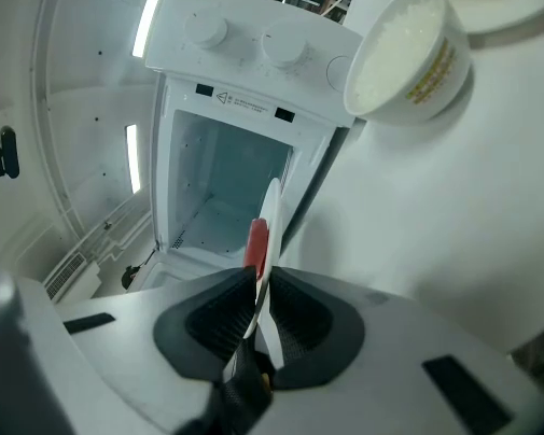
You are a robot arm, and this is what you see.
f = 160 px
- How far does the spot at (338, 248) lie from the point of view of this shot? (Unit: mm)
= 154
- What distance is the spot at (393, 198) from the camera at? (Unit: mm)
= 101
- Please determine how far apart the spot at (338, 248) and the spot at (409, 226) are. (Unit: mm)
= 76
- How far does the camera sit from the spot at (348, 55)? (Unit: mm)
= 97
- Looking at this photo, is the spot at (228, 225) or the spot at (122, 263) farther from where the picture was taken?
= spot at (122, 263)
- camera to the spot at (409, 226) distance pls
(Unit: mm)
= 84
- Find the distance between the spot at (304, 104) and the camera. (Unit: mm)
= 137
